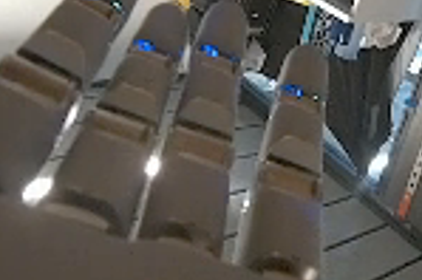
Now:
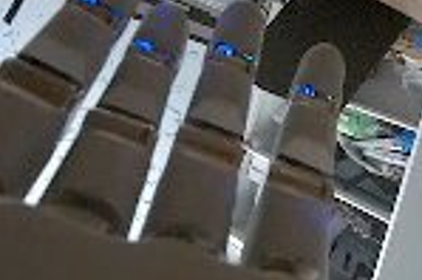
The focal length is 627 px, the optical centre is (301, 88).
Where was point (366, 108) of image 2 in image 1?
out of view
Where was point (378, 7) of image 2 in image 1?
out of view
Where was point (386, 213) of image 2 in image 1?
out of view
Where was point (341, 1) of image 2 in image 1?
out of view
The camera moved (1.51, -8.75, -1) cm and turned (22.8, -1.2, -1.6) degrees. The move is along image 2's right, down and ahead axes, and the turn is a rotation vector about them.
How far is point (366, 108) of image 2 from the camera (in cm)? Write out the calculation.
Same point in image 1: out of view, so can't triangulate
Depth ≈ 224.3 cm
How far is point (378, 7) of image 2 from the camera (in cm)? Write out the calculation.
Same point in image 1: out of view, so can't triangulate
Depth ≈ 96.9 cm
